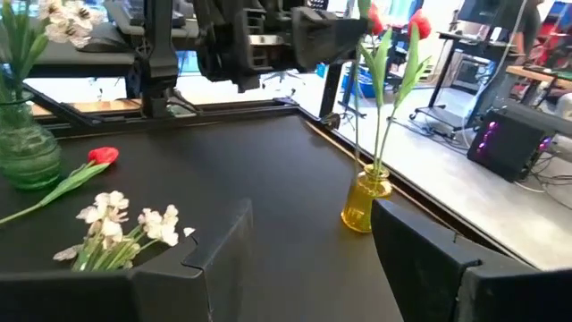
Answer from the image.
To crop the vase @ x=370, y=188 out of this picture while leaving the green stem @ x=37, y=206 in, which edge, right or left, should the crop come from? Format: JSON
Answer:
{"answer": "right"}
If the green stem @ x=37, y=206 rolls and bumps the vase @ x=370, y=188, does the vase @ x=370, y=188 get pushed right or left as the camera sees it? Format: JSON
Answer:
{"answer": "right"}
